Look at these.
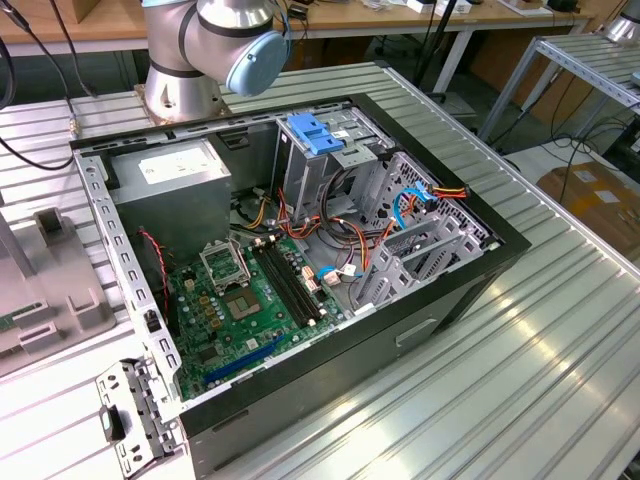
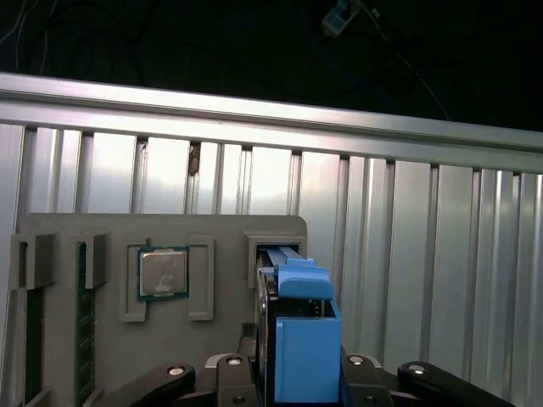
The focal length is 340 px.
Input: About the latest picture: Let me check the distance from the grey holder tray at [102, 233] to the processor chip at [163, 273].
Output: 0.052 meters
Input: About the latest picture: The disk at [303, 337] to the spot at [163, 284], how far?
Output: 0.158 meters
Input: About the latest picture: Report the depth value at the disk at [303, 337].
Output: 0.107 meters
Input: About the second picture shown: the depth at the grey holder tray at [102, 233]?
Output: 0.237 meters
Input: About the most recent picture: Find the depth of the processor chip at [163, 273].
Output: 0.238 meters
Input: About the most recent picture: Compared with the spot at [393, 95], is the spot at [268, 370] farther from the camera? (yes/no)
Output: No
